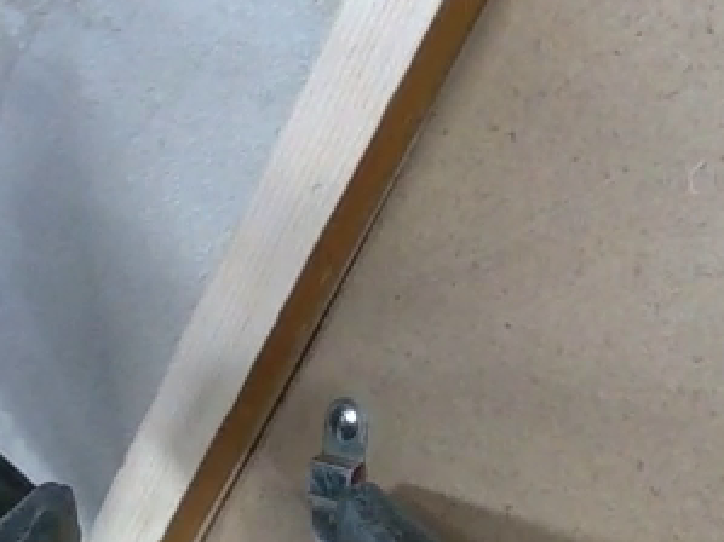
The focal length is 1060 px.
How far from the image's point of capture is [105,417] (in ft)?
0.648

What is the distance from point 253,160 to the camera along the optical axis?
0.177m

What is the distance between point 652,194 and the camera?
134mm

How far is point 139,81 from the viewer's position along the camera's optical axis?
0.643 feet

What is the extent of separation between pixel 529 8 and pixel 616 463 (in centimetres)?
6.0

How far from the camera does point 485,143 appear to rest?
14.8cm

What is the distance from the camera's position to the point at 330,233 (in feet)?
0.514

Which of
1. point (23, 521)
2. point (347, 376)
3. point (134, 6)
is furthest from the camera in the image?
point (134, 6)

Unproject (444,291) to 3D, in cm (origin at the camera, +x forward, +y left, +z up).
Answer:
(14.9, -1.1, -0.3)

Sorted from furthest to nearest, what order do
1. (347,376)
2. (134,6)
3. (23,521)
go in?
1. (134,6)
2. (347,376)
3. (23,521)

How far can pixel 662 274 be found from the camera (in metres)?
0.132

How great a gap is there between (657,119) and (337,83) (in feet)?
0.153

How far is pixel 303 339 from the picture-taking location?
163 millimetres

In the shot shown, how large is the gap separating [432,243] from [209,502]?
57mm

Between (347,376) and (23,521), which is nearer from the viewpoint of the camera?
(23,521)

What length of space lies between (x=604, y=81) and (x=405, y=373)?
0.046m

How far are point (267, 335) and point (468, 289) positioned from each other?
33 millimetres

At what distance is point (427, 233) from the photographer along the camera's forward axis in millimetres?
152

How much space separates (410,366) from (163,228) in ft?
0.201

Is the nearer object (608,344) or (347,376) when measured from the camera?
(608,344)

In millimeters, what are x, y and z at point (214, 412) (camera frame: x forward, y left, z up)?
(167, 24, -23)

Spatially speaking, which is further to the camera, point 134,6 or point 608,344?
point 134,6

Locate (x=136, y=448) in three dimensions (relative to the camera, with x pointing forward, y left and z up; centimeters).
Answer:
(18.0, 4.0, -3.1)
